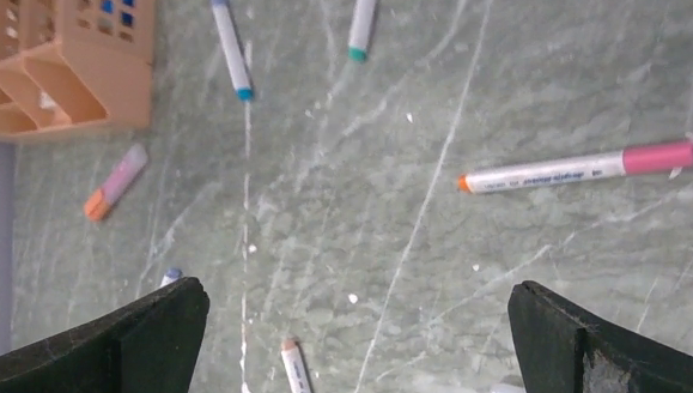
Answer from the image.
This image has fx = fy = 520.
Question: Is the pink cap near (658,157) more than 50 centimetres from where the picture was taken? Answer yes or no.
Answer: No

Question: Is pixel (628,5) more than 20 centimetres from where the picture was taken? Answer yes or no.
Answer: Yes

Question: Is pixel (233,325) more than 30 centimetres from where the picture was taken? Answer yes or no.
Answer: Yes

Question: Is pixel (366,372) more than 20 centimetres from where the picture was taken? Answer yes or no.
Answer: Yes

Question: Is pixel (219,53) more than 100 centimetres from where the picture was taken? Answer yes or no.
Answer: No

Question: Is pixel (335,126) more than 20 centimetres from where the picture was taken? Answer yes or no.
Answer: Yes

Question: What's the camera's distance to pixel (160,254)? Tell me briefly.
Answer: I'd estimate 52 centimetres.

